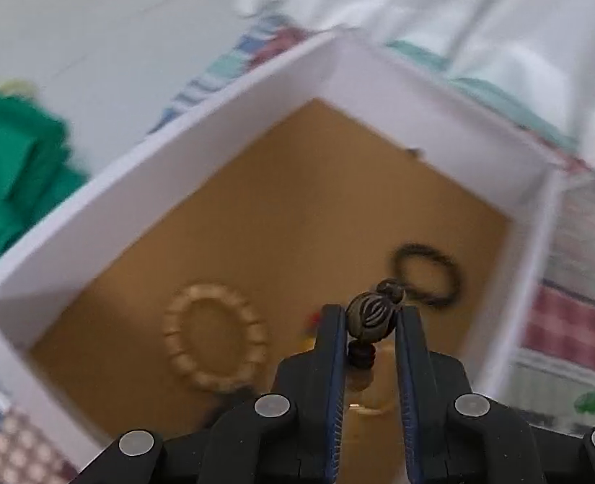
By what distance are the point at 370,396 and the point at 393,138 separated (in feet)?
1.02

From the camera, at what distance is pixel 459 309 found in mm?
412

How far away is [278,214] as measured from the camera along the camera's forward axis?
1.421ft

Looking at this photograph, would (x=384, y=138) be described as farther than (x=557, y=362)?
Yes

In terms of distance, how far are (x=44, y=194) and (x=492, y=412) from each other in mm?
438

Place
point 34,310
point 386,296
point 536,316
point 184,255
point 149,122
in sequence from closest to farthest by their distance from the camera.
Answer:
point 386,296 < point 34,310 < point 184,255 < point 536,316 < point 149,122

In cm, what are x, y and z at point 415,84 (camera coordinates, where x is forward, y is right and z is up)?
(46.0, 12.8, 17.5)

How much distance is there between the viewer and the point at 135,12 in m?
0.61

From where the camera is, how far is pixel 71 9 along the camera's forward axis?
0.59 metres

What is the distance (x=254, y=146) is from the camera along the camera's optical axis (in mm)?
475

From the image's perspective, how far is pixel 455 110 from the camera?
1.475 feet

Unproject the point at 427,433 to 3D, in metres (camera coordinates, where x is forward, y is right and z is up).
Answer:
(0.073, 0.022, -0.035)

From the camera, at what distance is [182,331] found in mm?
353

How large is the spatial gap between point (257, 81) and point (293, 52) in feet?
0.22

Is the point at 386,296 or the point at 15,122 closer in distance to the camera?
the point at 386,296

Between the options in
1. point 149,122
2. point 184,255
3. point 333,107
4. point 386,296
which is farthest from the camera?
point 333,107

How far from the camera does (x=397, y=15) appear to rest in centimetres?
57.8

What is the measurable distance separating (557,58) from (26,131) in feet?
2.41

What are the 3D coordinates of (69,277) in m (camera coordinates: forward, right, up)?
(0.320, -0.182, -0.030)

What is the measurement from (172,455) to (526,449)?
0.203ft

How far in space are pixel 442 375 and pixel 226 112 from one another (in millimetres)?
346

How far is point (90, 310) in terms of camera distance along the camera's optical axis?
0.34 m

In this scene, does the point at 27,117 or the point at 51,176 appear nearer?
the point at 51,176
